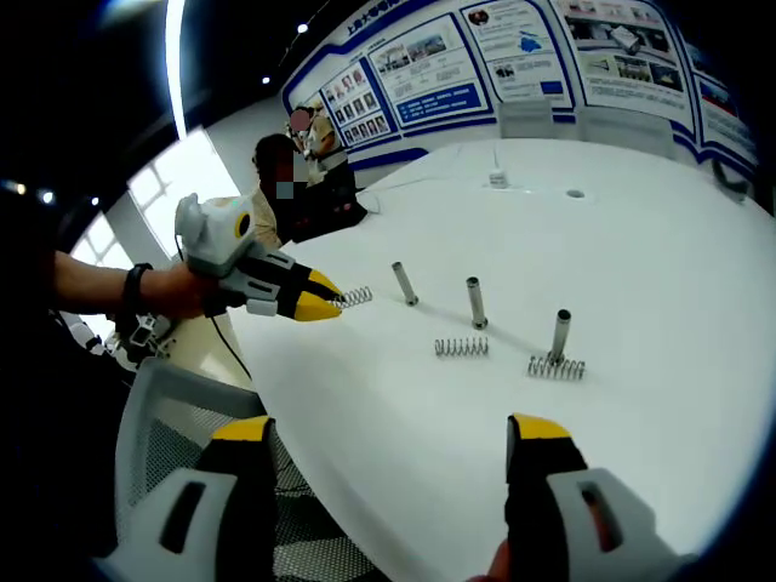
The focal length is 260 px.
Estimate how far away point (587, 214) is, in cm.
31.4
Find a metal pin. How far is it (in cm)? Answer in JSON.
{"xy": [410, 297], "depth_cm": 30.7}
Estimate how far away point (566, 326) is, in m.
0.155
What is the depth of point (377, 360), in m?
0.267
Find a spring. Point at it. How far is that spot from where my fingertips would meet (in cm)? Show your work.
Where the fingertips would meet: at (400, 416), depth ≈ 12.5 cm
Spring: at (473, 346), depth ≈ 23.5 cm
Forward = object depth - fingertip depth = 23.5 - 12.5 = 11.0 cm
Right of the fingertips ≈ 7.4 cm
Down from the fingertips ≈ -1.8 cm
Total distance = sqrt(forward^2 + right^2 + down^2) = sqrt(11.0^2 + 7.4^2 + (-1.8)^2) = 13.4 cm
